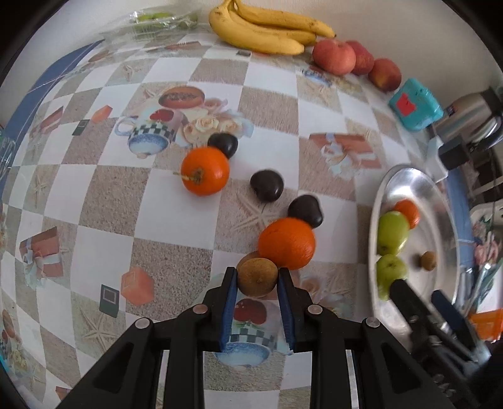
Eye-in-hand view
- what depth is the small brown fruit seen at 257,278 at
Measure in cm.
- 11.4 cm
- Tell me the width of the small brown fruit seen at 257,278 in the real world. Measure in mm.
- 28 mm
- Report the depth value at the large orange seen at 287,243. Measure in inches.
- 4.8 in
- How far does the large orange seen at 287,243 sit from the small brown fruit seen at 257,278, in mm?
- 29 mm
